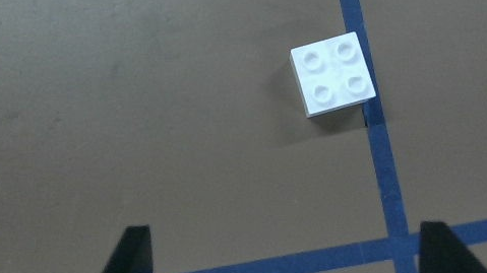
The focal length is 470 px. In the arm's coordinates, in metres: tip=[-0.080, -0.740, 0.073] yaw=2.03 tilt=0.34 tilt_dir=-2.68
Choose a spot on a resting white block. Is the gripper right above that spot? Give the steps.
Resting white block: pixel (330, 69)
Spot straight below the gripper: (274, 221)
Gap right in the picture ≈ 0.026 m
Gap up in the picture ≈ 0.069 m
Picture right, in the arm's axes = (cos(yaw), sin(yaw)) = (cos(2.03), sin(2.03)) = (-0.443, 0.896)
Picture up, in the arm's axes = (-sin(yaw), cos(yaw)) = (-0.896, -0.443)
Move = gap right × picture right + gap up × picture up = 0.026 × (-0.443, 0.896) + 0.069 × (-0.896, -0.443) = (-0.073, -0.007) m
New position = tip + move = (-0.080, -0.740) + (-0.073, -0.007) = (-0.153, -0.747) m
Length of the move = √((-0.073)² + (-0.007)²) = 0.073 m
Lined up (within 0.02 m)? 0.073 ≥ 0.02, so no
